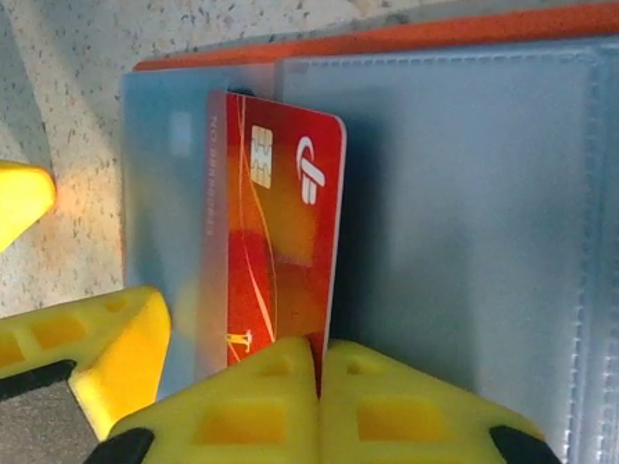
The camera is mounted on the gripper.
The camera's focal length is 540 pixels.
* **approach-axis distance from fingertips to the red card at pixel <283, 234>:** 1.3 cm
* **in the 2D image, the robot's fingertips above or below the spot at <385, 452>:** Above
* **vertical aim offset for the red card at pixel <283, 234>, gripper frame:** Up: 1.9 cm
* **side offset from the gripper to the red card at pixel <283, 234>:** Left: 0.7 cm
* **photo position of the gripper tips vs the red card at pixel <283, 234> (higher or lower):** Lower
